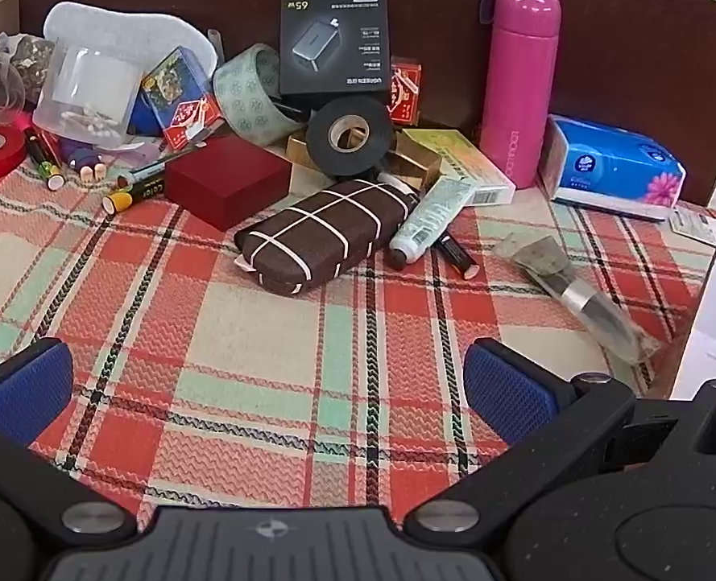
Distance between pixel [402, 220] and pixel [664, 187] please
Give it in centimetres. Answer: roughly 28.3 centimetres
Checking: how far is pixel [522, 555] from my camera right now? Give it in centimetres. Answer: roughly 5.6 centimetres
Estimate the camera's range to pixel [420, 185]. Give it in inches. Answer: roughly 20.2 inches
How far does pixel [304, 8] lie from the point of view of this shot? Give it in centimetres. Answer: roughly 51.0 centimetres
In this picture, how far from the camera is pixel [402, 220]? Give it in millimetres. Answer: roughly 473 millimetres
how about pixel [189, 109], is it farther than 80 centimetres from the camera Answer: no
